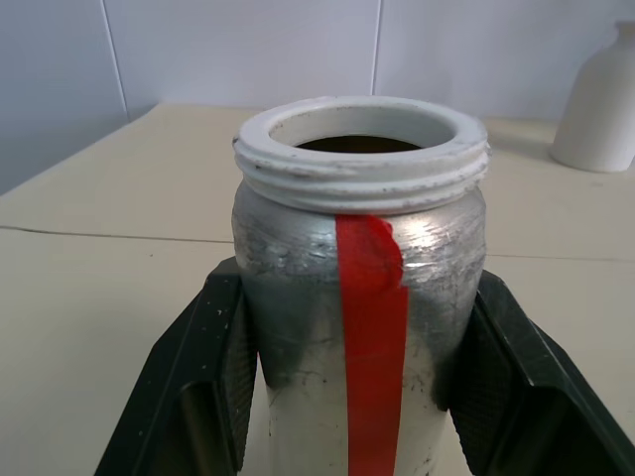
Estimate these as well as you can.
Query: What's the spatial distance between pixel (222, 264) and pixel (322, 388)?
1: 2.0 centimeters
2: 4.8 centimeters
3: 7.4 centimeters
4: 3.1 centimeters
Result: 4
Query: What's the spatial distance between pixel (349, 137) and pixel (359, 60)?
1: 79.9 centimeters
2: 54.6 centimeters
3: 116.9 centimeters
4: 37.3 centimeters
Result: 2
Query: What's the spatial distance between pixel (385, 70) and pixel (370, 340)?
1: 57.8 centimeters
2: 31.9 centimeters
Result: 1
